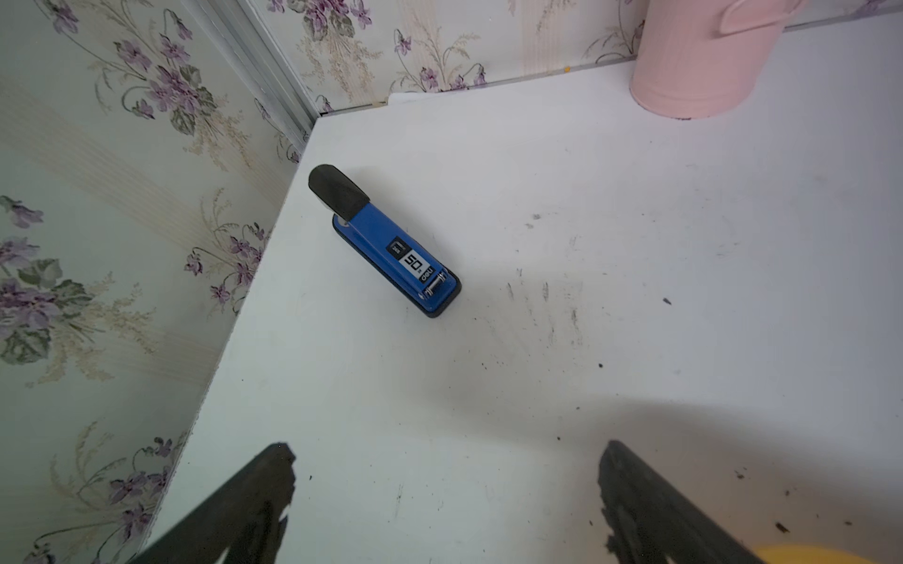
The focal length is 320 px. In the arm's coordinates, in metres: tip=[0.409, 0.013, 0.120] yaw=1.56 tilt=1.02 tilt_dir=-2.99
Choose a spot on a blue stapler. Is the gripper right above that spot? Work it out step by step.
Blue stapler: at (386, 245)
Going straight down, the gripper lands at: (495, 466)
Error right in the picture ≈ -0.063 m
Error up in the picture ≈ 0.131 m
Picture right, in the arm's axes = (cos(yaw), sin(yaw)) = (cos(1.56), sin(1.56)) = (0.011, 1.000)
Picture up, in the arm's axes = (-sin(yaw), cos(yaw)) = (-1.000, 0.011)
Move = error right × picture right + error up × picture up = -0.063 × (0.011, 1.000) + 0.131 × (-1.000, 0.011) = (-0.132, -0.062) m
Target = tip + move = (0.409, 0.013) + (-0.132, -0.062) = (0.277, -0.049) m
Length of the move = √((-0.132)² + (-0.062)²) = 0.146 m
Lined up (within 0.02 m)? 0.146 ≥ 0.02, so no
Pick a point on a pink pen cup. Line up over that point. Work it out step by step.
Pink pen cup: at (693, 59)
Going straight down, the gripper lands at: (495, 466)
Error right in the picture ≈ 0.168 m
Error up in the picture ≈ 0.237 m
Picture right, in the arm's axes = (cos(yaw), sin(yaw)) = (cos(1.56), sin(1.56)) = (0.011, 1.000)
Picture up, in the arm's axes = (-sin(yaw), cos(yaw)) = (-1.000, 0.011)
Move = error right × picture right + error up × picture up = 0.168 × (0.011, 1.000) + 0.237 × (-1.000, 0.011) = (-0.235, 0.171) m
Target = tip + move = (0.409, 0.013) + (-0.235, 0.171) = (0.174, 0.184) m
Length of the move = √((-0.235)² + 0.171²) = 0.291 m
Lined up before moving (within 0.02 m)? 0.291 ≥ 0.02, so no
